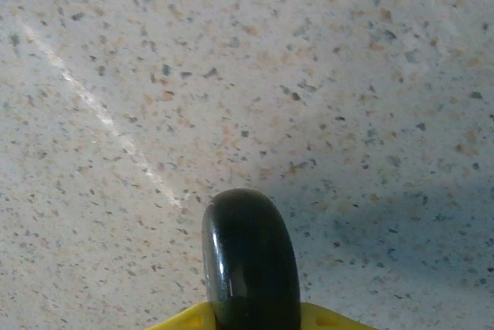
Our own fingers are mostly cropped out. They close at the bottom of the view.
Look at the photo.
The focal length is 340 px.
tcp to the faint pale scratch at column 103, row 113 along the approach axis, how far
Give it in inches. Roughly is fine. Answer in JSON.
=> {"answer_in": 2}
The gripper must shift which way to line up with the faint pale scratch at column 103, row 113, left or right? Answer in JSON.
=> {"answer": "left"}
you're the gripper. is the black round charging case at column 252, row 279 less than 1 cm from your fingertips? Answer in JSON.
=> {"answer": false}
